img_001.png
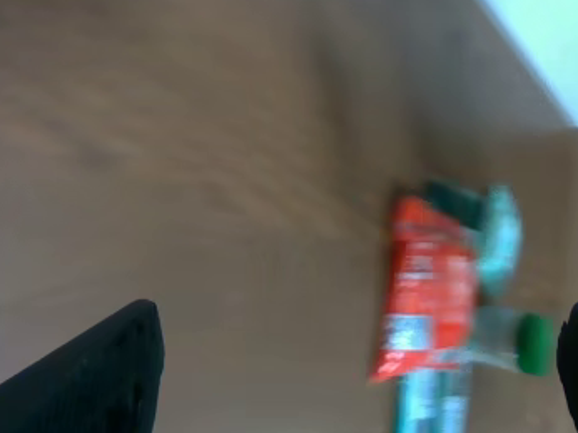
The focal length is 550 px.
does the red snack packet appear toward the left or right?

right

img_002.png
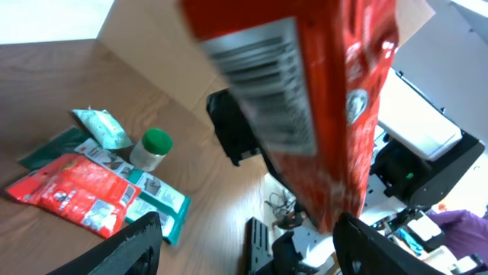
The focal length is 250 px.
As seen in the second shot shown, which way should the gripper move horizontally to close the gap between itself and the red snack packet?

left

